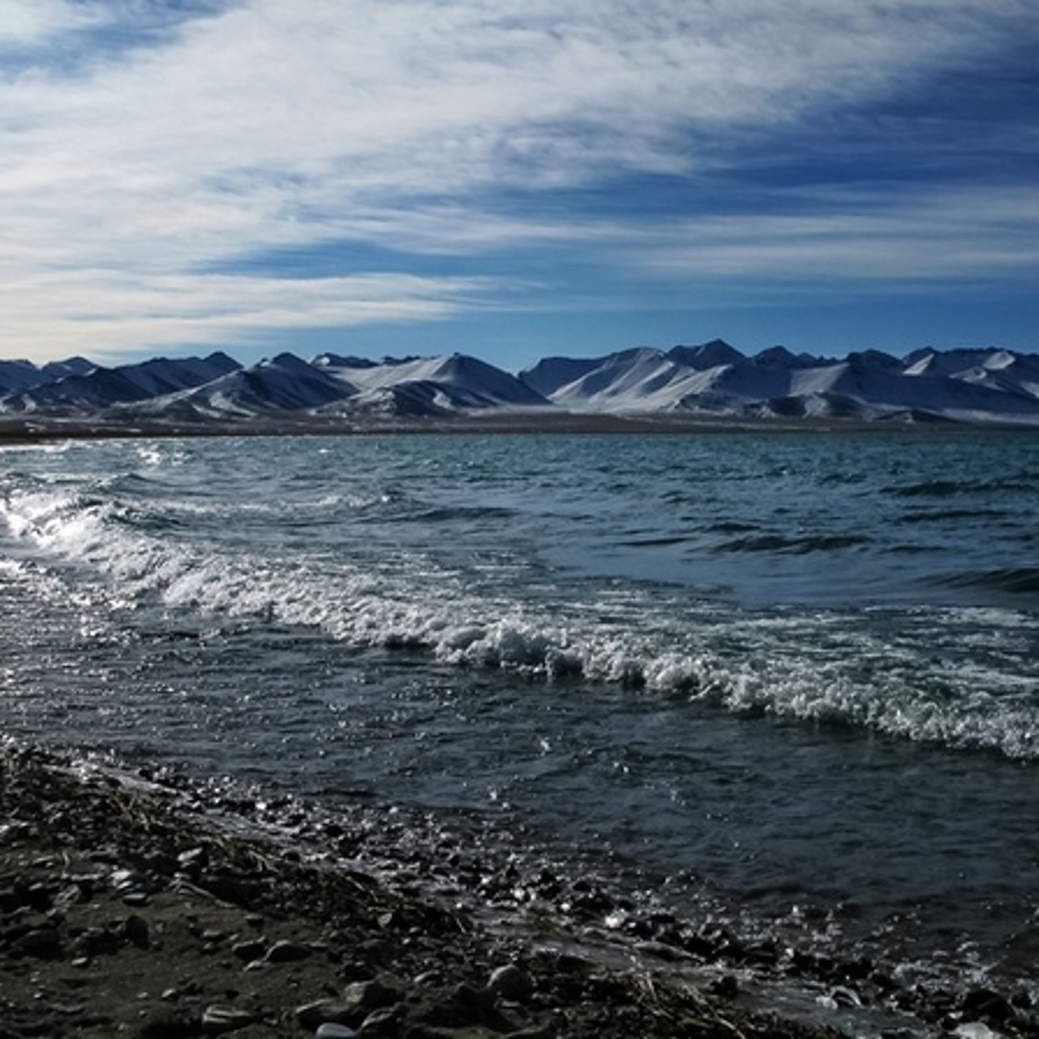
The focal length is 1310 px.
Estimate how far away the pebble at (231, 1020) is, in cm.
439.8
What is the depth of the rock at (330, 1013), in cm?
446.1
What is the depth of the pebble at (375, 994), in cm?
464.8
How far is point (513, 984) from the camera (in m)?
5.00
